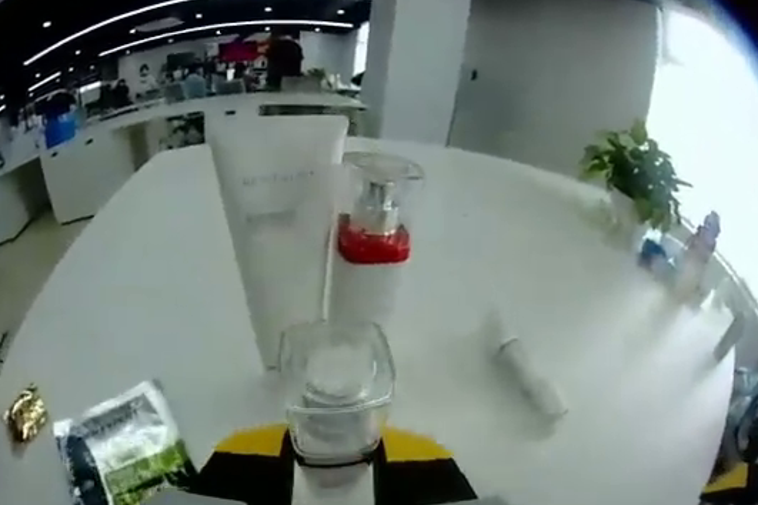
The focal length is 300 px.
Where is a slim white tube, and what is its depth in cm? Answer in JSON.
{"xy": [526, 371], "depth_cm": 24.3}
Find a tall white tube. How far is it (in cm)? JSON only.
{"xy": [280, 226], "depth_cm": 13.4}
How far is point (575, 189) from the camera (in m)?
0.898
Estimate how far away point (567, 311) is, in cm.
31.4
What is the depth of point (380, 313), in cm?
17.5
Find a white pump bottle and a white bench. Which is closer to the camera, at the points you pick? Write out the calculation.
White pump bottle: pixel (371, 250), depth ≈ 14.8 cm
White bench: pixel (152, 290), depth ≈ 29.3 cm
Depths: 14.8 < 29.3
Closer: white pump bottle
